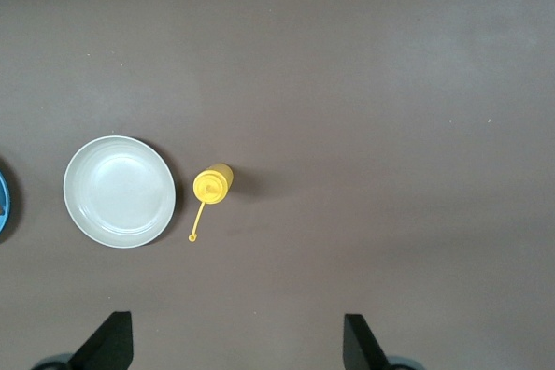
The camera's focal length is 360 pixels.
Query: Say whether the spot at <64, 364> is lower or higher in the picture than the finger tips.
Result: lower
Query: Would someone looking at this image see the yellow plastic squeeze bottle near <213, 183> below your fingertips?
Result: no
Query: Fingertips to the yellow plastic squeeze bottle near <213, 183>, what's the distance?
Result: ~0.338 metres
